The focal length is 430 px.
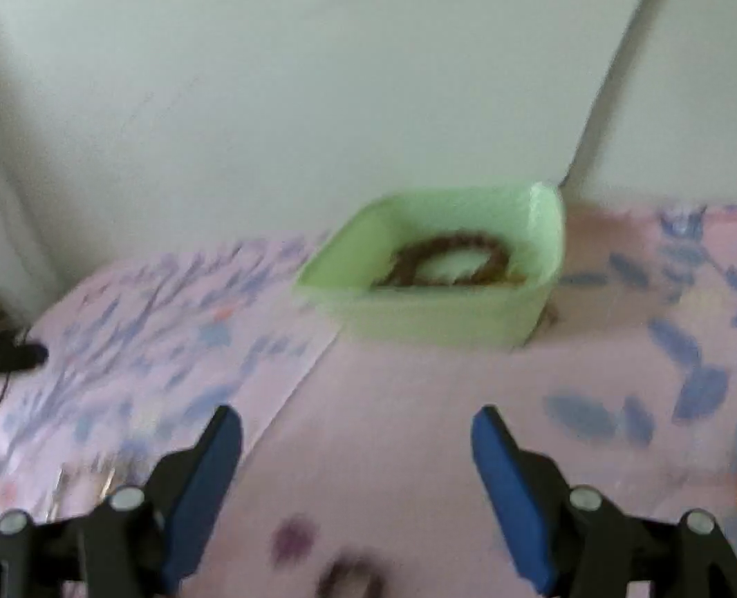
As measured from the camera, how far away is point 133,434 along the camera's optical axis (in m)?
0.28

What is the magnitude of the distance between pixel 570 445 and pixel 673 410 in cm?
6.3

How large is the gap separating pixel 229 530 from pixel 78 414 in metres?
0.24

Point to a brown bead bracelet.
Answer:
[453, 260]

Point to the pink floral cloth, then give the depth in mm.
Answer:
(694,395), 176 mm

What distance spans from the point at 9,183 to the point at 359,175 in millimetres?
766

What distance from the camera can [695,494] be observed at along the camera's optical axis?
135mm

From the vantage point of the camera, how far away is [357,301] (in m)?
0.25

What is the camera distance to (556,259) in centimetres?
22.5

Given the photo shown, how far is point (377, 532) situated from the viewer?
0.18m

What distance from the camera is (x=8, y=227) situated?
640mm

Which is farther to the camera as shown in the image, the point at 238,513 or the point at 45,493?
the point at 45,493

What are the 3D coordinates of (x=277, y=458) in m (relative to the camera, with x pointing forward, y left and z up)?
(0.232, 0.053, -0.093)

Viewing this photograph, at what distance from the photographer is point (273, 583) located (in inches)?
6.52

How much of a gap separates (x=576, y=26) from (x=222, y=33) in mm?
316

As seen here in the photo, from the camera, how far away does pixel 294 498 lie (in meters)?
0.21

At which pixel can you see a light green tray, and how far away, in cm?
(437, 318), 24.6 cm

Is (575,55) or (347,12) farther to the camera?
(347,12)

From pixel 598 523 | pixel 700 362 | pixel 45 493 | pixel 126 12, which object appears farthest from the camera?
pixel 126 12

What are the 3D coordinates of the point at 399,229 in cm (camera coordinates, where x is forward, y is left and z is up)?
(39.3, -2.9, 6.5)
